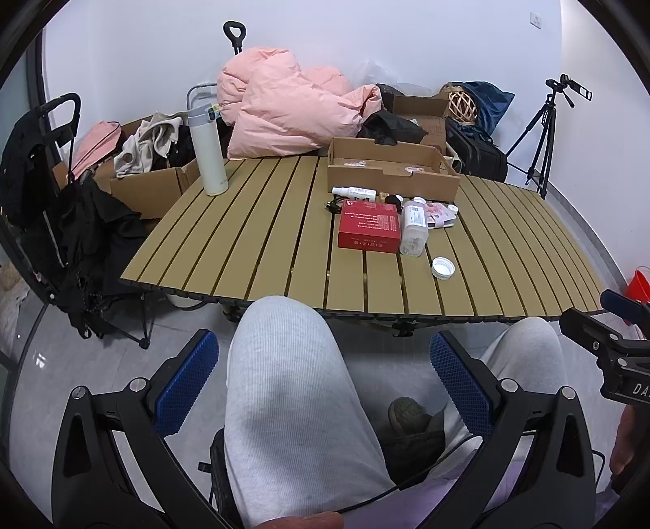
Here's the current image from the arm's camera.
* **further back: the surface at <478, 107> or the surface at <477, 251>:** The surface at <478, 107>.
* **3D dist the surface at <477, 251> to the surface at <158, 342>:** 40.8 inches.
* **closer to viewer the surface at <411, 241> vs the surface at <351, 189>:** The surface at <411, 241>.
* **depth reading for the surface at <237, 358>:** 8.9 inches.
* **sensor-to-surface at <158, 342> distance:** 30.1 inches.
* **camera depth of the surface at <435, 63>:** 30.7 inches.
